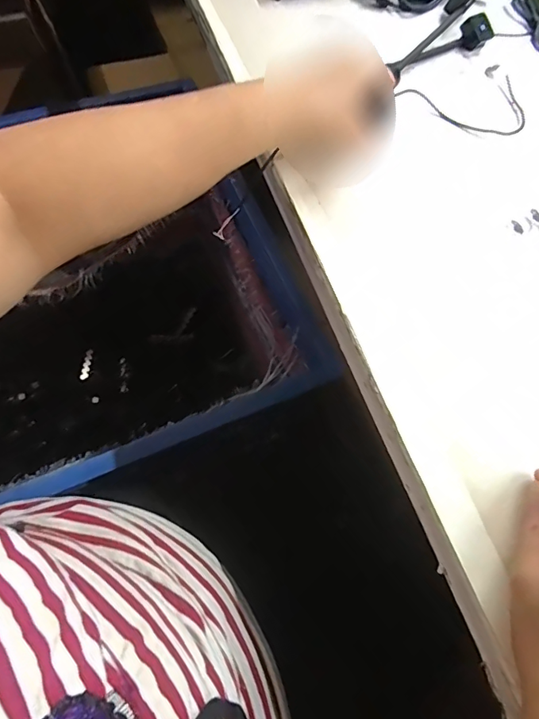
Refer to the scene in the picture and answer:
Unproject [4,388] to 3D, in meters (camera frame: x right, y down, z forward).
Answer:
(-0.547, 0.058, 0.955)

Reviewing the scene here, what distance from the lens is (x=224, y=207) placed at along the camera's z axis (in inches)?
29.89

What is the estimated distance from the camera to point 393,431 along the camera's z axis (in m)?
0.310

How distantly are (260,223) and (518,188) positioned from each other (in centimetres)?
36.7

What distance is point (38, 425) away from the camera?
93.7 centimetres

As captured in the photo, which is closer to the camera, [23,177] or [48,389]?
[23,177]

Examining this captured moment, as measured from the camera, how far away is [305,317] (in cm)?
62.8

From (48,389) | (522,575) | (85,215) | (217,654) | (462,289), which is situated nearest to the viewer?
(522,575)

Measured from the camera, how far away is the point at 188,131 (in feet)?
0.966

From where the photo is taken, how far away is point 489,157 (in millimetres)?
416

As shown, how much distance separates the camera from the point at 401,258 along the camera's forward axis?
0.412 m

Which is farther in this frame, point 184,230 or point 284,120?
point 184,230

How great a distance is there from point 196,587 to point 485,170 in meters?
0.445

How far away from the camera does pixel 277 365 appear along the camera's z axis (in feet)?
2.123

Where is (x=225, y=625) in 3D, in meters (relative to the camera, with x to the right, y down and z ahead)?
(-0.034, 0.208, 0.364)

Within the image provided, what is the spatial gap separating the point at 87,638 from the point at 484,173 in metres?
0.462

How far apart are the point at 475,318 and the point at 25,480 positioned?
0.525 m

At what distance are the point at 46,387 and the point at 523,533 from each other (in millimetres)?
914

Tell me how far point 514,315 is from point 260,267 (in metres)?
0.406

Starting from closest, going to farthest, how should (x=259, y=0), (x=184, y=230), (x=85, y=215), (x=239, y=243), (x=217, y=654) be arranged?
(x=85, y=215) < (x=217, y=654) < (x=259, y=0) < (x=239, y=243) < (x=184, y=230)

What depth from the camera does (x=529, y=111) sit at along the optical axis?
1.453 feet

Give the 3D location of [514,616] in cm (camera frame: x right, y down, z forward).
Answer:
(13.3, 14.0, 24.8)
